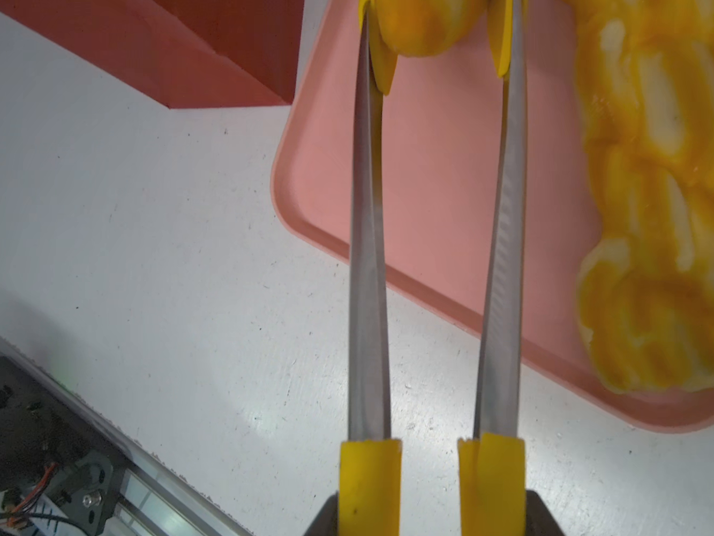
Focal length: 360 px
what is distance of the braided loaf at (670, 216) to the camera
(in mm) Around 126 mm.
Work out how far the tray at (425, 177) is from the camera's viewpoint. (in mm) Around 200 mm.
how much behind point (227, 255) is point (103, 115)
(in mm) Around 64 mm.
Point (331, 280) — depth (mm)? Around 224 mm.
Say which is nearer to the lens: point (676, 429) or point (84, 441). Point (676, 429).
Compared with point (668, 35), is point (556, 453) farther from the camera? Yes.
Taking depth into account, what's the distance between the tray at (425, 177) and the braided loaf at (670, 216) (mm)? Around 113 mm.
